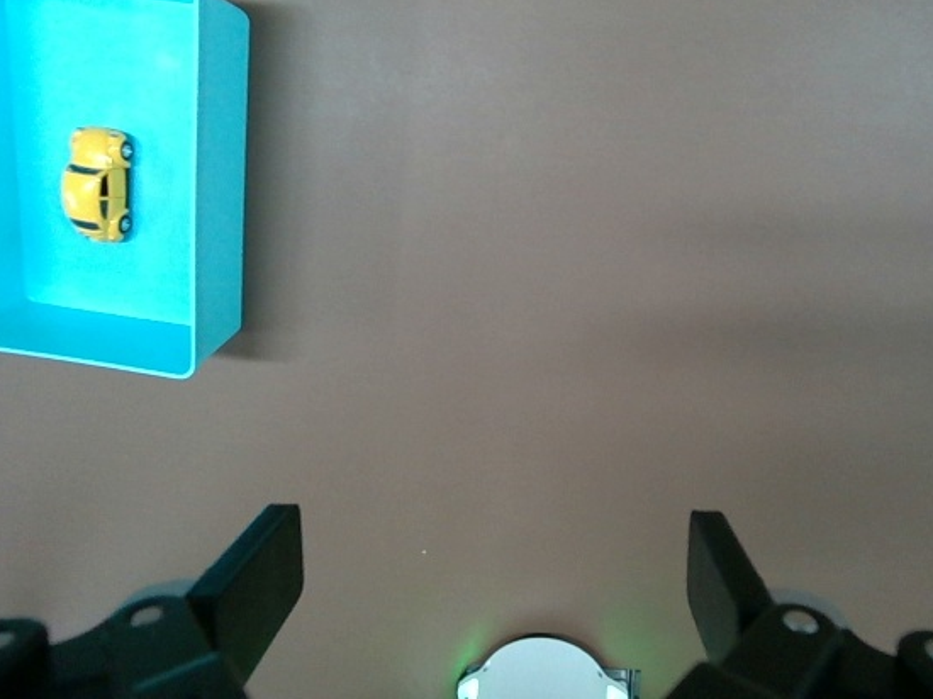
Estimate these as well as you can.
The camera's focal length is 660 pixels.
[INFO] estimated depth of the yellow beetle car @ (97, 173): 58 cm.
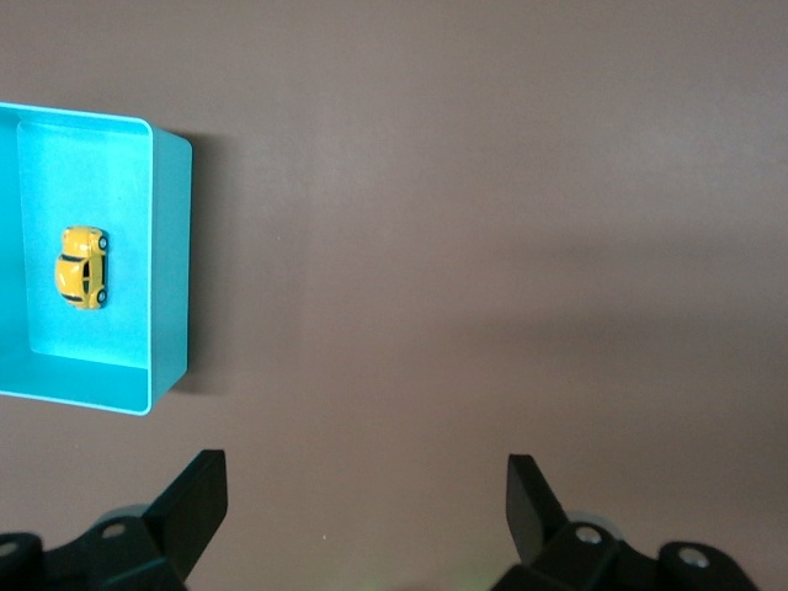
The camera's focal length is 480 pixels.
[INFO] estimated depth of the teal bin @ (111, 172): 58 cm.
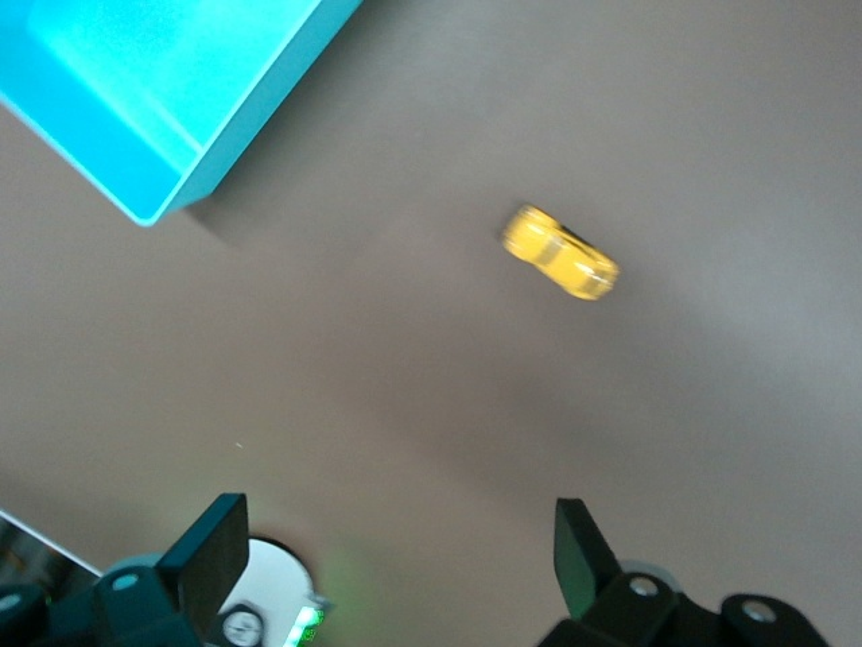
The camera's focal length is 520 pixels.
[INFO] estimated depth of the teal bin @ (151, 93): 50 cm.
